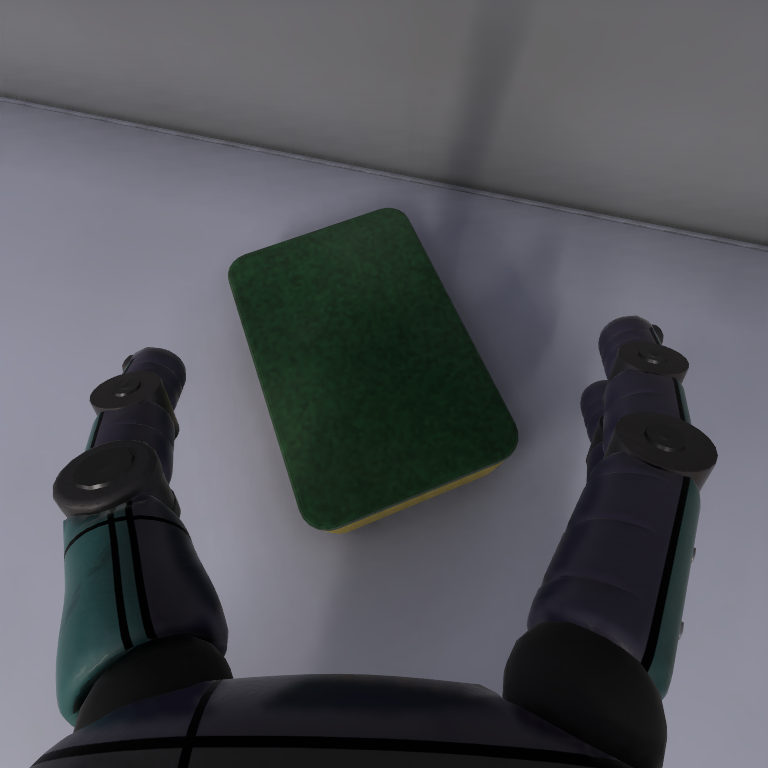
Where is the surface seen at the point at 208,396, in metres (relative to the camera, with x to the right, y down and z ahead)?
(-0.066, 0.005, 0.162)

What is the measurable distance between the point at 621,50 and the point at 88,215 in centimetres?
21.7

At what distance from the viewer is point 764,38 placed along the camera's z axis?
120 mm

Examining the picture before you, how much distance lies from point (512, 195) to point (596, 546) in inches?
7.19

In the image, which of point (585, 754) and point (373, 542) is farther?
point (373, 542)

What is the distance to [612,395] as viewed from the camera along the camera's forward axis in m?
0.069

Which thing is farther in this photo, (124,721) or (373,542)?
(373,542)

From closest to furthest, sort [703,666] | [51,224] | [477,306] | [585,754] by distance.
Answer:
[585,754] < [703,666] < [477,306] < [51,224]

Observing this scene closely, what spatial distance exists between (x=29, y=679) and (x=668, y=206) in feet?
0.913

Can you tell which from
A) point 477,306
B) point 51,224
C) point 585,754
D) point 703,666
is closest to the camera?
point 585,754

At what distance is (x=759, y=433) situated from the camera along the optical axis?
0.492ft

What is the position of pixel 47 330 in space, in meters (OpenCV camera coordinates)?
(-0.136, -0.022, 0.175)

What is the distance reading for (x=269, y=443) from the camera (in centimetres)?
15.5

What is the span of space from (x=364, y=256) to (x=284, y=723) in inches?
5.16

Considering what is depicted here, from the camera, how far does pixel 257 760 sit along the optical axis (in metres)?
0.028

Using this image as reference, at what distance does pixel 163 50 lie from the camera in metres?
0.176

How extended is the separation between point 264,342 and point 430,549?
3.33 inches

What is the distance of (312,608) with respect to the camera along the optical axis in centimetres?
13.6

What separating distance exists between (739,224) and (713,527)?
0.395ft

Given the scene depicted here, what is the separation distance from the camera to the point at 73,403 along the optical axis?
6.43 inches

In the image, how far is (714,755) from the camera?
119 mm

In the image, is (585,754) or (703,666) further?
(703,666)

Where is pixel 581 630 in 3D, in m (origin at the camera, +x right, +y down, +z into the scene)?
(0.017, 0.021, 0.037)
